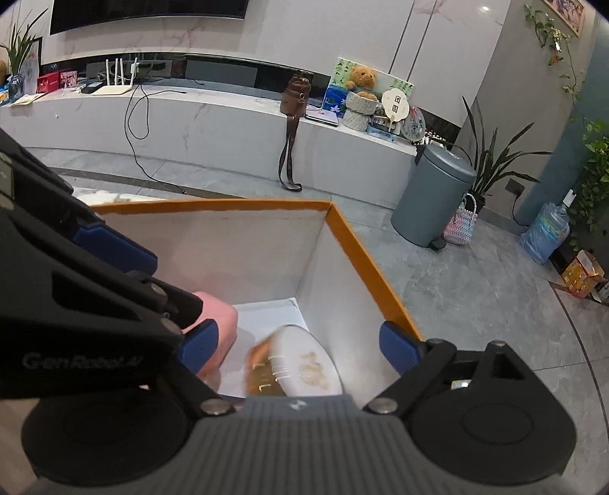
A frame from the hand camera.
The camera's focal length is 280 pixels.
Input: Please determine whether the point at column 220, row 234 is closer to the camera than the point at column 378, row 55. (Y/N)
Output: Y.
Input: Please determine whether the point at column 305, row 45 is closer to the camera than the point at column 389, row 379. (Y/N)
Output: N.
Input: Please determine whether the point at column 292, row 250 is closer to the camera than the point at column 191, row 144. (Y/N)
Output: Y.
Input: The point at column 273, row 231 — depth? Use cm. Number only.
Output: 20.3
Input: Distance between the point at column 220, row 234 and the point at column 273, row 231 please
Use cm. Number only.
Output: 3.8
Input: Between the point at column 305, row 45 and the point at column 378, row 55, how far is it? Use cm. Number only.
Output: 34.1
